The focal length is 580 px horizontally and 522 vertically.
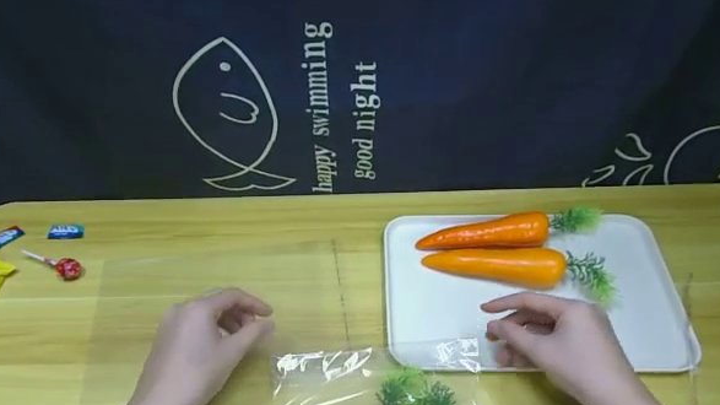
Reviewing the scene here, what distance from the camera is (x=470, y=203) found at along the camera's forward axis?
722 mm

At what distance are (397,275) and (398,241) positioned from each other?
0.164 ft

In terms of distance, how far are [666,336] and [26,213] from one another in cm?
74.8

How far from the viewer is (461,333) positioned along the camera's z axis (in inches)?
22.07

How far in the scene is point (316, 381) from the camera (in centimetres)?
52.5

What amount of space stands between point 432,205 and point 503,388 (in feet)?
0.89

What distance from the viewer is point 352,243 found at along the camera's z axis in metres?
0.68

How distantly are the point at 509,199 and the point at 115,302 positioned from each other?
48.2 cm

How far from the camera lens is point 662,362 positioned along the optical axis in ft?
1.83

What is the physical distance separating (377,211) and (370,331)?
0.19 metres

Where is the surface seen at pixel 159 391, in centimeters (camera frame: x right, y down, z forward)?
(-14.9, 15.6, 40.7)

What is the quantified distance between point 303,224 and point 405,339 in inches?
8.41

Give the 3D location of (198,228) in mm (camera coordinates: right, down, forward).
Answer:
(-198, 35, 695)

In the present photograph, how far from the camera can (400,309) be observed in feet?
1.97

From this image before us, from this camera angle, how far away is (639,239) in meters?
0.65

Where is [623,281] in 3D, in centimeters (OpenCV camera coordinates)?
(28.0, 9.5, 62.4)

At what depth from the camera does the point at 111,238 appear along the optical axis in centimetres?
68.2

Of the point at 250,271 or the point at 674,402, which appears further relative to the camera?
the point at 250,271

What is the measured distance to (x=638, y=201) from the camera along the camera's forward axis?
71.0 cm
